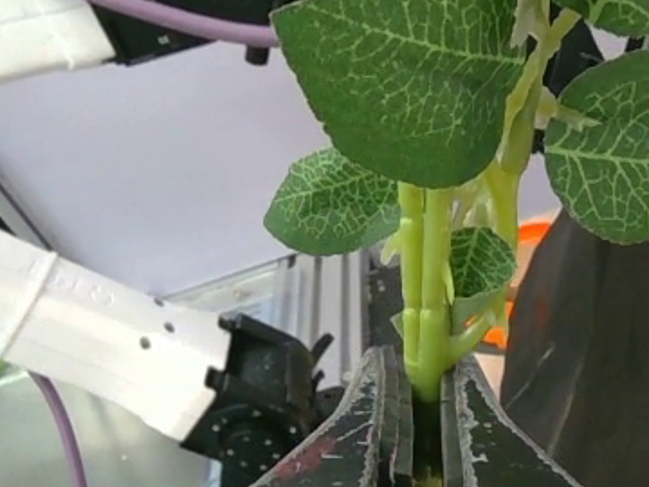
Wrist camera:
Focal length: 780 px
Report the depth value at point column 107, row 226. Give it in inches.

Roughly 32.1 in.

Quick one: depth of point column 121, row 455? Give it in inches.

Roughly 27.4 in.

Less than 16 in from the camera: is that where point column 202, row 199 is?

Nope.

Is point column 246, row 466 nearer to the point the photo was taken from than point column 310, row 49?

Nope.

